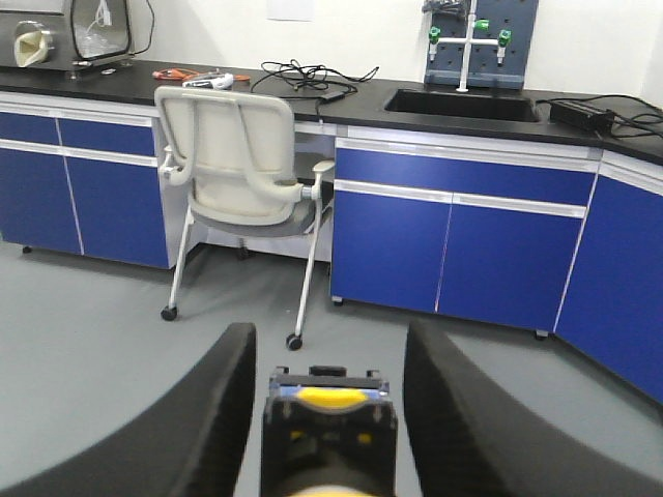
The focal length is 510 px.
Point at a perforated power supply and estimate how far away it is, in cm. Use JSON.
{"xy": [578, 114], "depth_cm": 155.9}
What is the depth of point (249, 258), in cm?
234.7
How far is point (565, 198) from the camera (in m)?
1.574
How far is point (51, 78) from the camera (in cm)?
199.2
